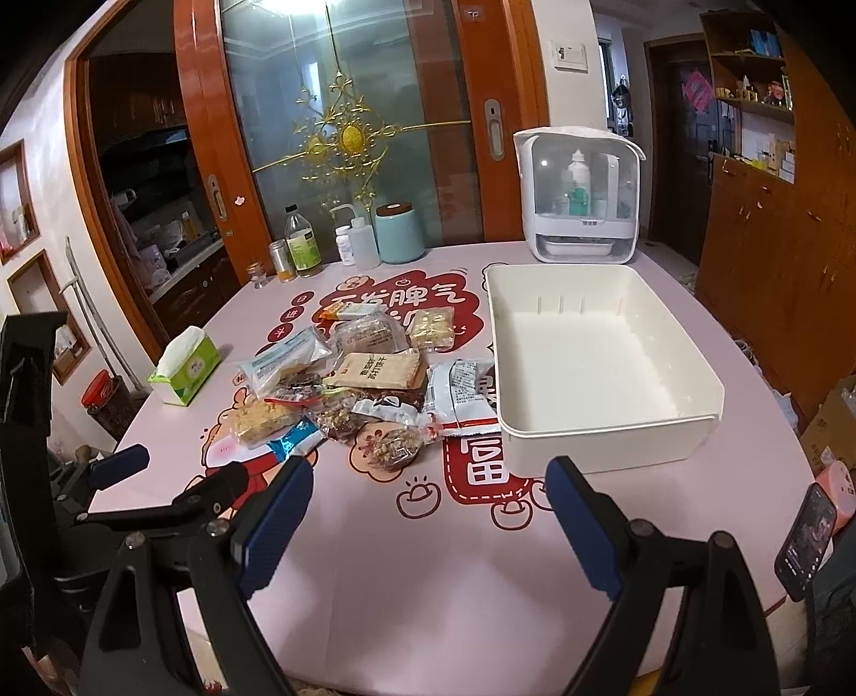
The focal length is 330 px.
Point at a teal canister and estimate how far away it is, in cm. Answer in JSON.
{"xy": [396, 228], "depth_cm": 70.6}
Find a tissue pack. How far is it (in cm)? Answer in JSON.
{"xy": [191, 358], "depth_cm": 48.4}
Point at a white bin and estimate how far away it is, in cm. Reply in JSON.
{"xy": [602, 380], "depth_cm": 38.8}
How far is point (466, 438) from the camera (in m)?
0.360
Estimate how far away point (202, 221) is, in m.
1.607
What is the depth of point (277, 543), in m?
0.083
